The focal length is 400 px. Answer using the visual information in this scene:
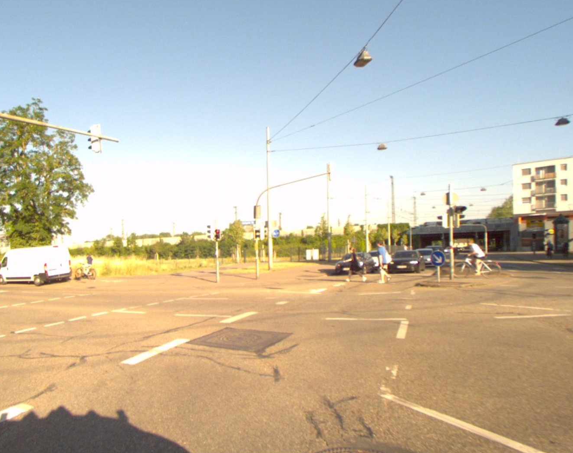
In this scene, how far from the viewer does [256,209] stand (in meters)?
23.0

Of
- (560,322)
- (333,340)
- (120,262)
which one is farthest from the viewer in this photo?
(120,262)

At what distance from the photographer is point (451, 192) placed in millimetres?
19636

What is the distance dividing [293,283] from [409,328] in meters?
12.4

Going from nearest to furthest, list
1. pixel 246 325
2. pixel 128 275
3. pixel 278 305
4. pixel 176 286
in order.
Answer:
pixel 246 325 → pixel 278 305 → pixel 176 286 → pixel 128 275

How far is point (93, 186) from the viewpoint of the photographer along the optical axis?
38.1 metres

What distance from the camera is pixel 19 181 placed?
29675 mm

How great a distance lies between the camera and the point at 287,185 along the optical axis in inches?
884

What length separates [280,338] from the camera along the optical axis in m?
7.24

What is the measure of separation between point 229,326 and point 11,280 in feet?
73.3

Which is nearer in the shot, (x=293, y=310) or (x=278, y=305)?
(x=293, y=310)

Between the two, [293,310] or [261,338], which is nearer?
[261,338]

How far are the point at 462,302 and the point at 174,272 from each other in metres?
23.8

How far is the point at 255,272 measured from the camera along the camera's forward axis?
27.9 m

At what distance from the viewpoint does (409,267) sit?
2561 cm

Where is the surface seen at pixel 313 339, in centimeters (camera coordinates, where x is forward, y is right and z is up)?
(709, 39, -200)

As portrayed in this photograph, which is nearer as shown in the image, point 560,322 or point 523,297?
point 560,322

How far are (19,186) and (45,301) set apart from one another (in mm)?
20994

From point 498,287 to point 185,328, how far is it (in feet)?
44.7

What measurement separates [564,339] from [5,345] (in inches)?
388

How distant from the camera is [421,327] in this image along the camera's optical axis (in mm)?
8244

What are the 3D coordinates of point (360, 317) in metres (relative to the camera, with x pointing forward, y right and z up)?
(9.48, 1.54, -2.09)

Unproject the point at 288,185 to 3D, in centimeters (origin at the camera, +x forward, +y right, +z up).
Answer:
(2269, -18, 220)
